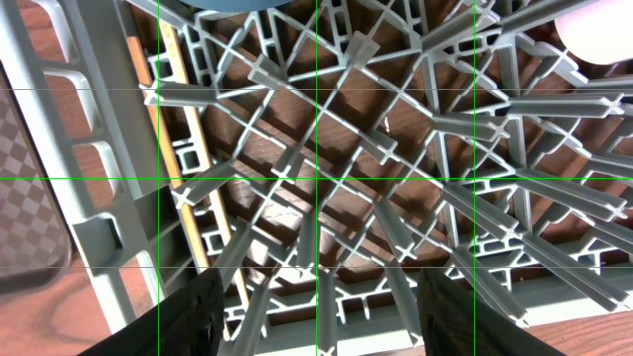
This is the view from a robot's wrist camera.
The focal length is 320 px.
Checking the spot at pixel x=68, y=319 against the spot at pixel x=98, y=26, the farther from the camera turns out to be the spot at pixel x=68, y=319.
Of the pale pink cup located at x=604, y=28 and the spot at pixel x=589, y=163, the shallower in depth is the pale pink cup located at x=604, y=28.
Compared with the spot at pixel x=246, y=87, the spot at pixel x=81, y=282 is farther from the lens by 2 in.
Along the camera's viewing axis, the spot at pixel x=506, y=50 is 9 in out.
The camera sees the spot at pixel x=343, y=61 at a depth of 9 in.
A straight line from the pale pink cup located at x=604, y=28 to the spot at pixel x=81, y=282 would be 17 in long.
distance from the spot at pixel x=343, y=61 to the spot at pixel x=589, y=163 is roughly 8 in
